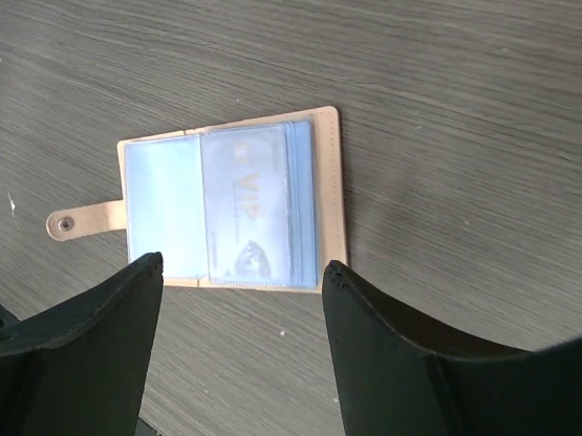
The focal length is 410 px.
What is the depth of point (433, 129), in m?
0.20
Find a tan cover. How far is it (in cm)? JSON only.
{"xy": [68, 223], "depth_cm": 28.5}
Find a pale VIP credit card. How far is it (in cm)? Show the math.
Pixel: (244, 168)
Opposite edges: (245, 128), (247, 282)
Size in the image = sqrt((247 - 245)**2 + (282 - 128)**2) = 154 px
Physical size ~ 9.2 cm
Distance from the camera = focal length * physical size / size in the image = 410 * 9.2 / 154 = 24.5 cm
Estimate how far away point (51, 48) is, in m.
0.32
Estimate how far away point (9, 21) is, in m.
0.34
